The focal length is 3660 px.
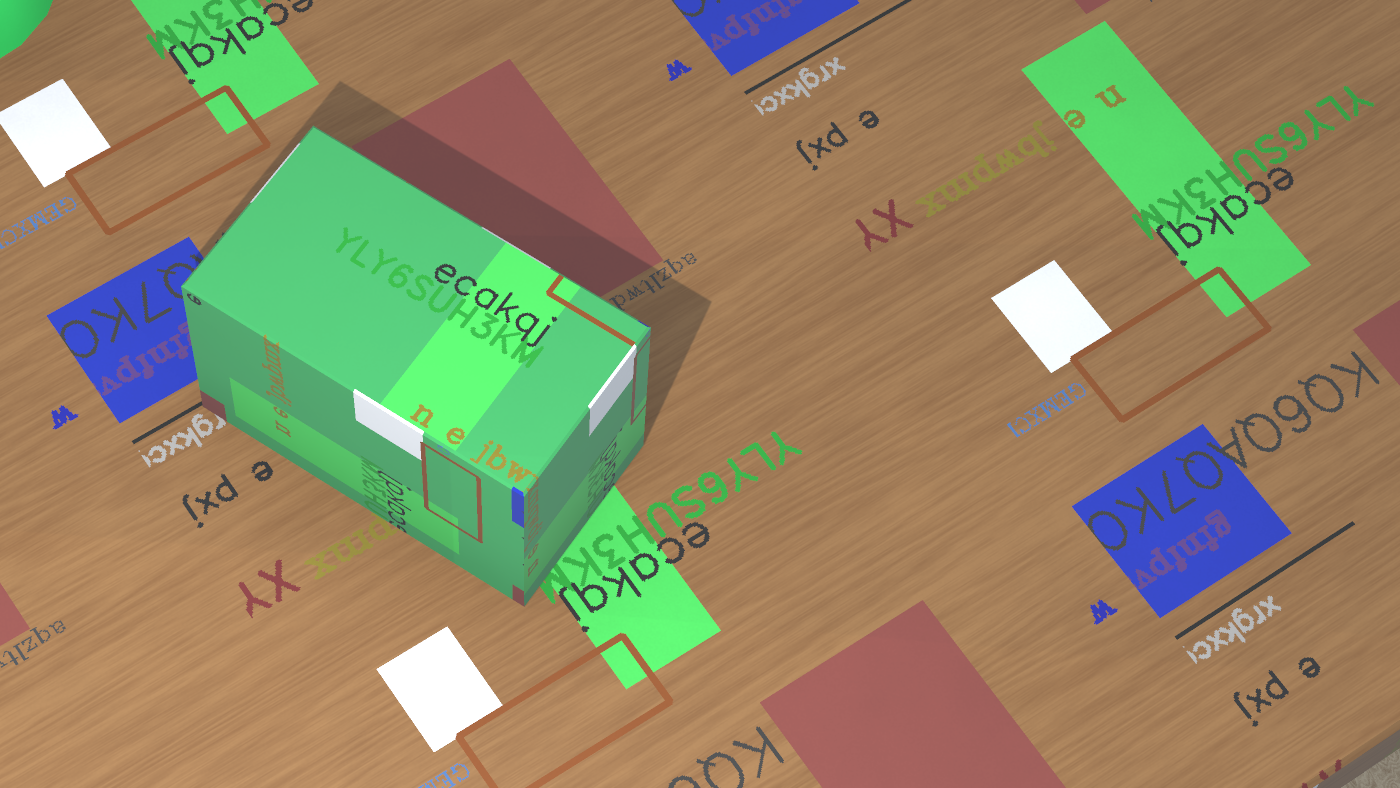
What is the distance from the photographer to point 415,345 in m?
1.041

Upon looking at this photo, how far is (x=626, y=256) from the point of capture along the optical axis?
1147 mm

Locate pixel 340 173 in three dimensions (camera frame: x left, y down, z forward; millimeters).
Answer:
(105, -64, 1064)

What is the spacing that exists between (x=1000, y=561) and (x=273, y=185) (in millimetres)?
246

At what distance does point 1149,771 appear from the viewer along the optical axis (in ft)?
3.534

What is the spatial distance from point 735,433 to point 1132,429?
12.3 cm

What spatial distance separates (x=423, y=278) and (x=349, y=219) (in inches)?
1.14

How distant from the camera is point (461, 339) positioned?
104.2 centimetres

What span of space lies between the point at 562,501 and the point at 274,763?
114 mm

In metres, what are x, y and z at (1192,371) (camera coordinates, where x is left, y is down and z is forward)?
(-0.153, -0.007, 1.137)

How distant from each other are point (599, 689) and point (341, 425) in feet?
0.361

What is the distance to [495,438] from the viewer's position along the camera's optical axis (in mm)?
1029

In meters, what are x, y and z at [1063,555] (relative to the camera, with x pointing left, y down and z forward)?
(-0.110, 0.049, 1.107)

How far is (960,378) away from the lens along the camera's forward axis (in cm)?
113.3

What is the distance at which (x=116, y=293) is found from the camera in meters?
1.133

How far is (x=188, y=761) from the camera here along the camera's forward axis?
41.98 inches

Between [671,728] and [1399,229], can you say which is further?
[1399,229]

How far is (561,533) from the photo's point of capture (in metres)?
1.084

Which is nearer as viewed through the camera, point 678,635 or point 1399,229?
point 678,635

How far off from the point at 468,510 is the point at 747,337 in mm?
126

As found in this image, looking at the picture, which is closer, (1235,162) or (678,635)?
(678,635)
